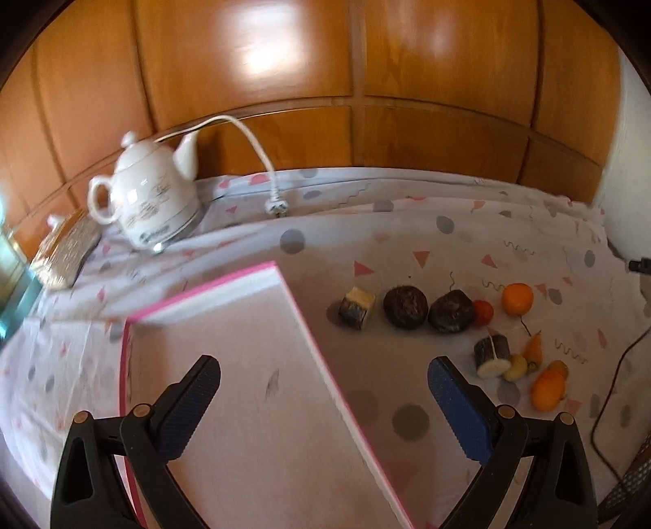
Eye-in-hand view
### Let me know the depth of the surface at (376, 383). Round it. Tell me briefly.
Close to 8 inches.

### what depth is the surface at (412, 234) at
Round it. Answer in a sentence.
It's 13 inches away.

### Tell me the distance between the surface at (134, 388) and the surface at (412, 234). Round it. Answer in a sentence.
The distance is about 15 inches.

### How far off is the surface at (134, 388) from whoever took this picture? Round it. Tell me briefly.
Approximately 7 inches.

### Can you tell how far the surface at (423, 123) is from the camera? Round it. Tell me briefly.
Estimated at 14 inches.

### The surface at (454, 131) is how far from the camera? Round it. Answer in a sentence.
The camera is 14 inches from the surface at (454, 131).

### How far does the surface at (464, 104) lie from the point of view of this shot? Round it. Tell me briefly.
Roughly 12 inches.

